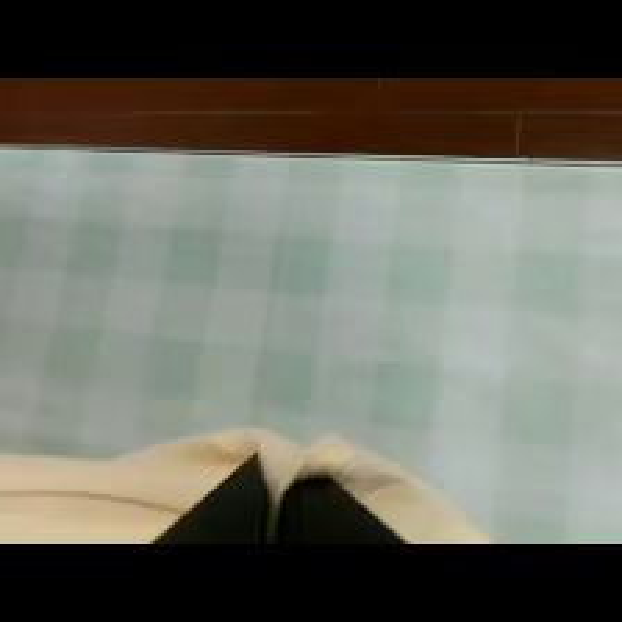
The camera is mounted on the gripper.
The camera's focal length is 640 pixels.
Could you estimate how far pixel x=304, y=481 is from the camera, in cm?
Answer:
About 16.7 cm.
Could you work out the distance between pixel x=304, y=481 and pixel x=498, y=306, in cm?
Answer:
About 26.9 cm.
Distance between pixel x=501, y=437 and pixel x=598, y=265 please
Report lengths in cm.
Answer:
About 12.0 cm.
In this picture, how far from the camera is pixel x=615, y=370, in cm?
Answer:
About 37.1 cm.
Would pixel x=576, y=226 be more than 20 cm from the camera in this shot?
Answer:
Yes.
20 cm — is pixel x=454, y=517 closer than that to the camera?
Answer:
No.
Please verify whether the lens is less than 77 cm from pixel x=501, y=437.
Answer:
Yes.
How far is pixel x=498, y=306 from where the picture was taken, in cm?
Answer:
About 39.4 cm.
